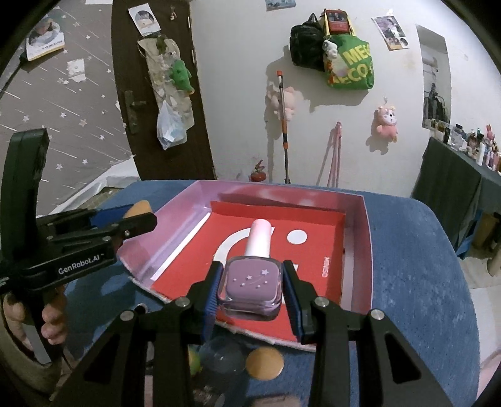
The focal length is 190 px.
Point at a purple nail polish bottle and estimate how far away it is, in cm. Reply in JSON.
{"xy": [250, 286], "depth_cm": 9.8}
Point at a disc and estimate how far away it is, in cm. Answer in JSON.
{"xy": [139, 208], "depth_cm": 17.4}
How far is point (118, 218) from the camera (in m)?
0.17
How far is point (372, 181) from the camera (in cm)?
130.1
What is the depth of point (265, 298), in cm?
9.2
